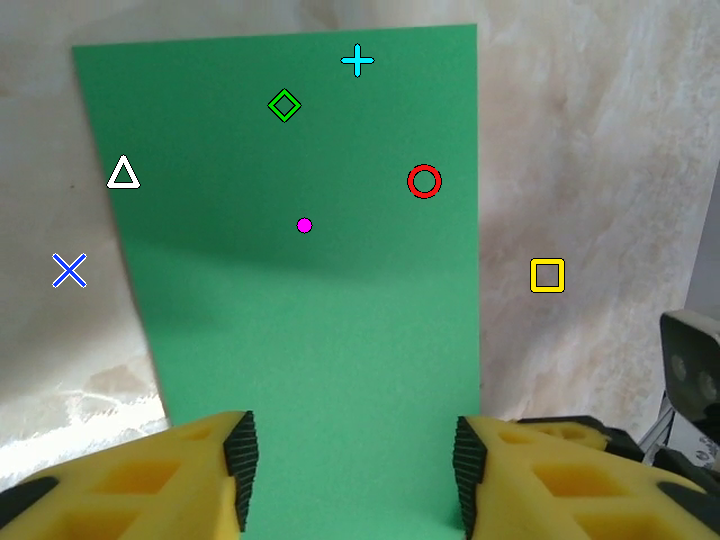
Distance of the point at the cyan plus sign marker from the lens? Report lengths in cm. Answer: Roughly 10.9 cm from the viewpoint.
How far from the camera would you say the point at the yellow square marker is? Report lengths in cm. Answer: Estimated at 26.1 cm.
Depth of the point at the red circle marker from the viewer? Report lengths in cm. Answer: Estimated at 12.2 cm.
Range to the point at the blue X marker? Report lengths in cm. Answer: 10.0 cm.
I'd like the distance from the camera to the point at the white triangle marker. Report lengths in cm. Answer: Roughly 10.1 cm.
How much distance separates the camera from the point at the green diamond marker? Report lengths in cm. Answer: Depth: 10.8 cm.
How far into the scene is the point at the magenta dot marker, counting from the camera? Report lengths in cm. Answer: It's roughly 11.8 cm from the lens.
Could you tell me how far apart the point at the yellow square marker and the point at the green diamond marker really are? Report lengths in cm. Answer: Estimated: 20.6 cm.
